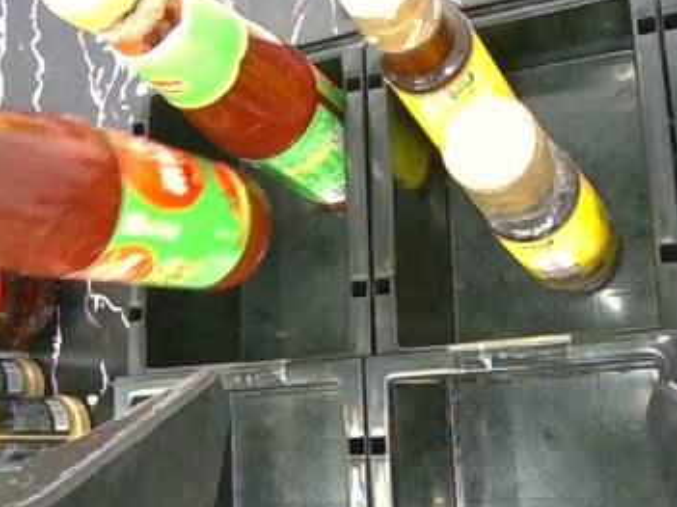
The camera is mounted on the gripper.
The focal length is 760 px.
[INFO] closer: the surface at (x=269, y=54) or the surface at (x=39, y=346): surface at (x=269, y=54)
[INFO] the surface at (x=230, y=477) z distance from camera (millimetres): 396
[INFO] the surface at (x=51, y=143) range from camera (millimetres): 241
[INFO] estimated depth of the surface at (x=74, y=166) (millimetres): 244
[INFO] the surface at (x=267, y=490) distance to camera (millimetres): 390
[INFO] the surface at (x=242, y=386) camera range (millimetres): 317
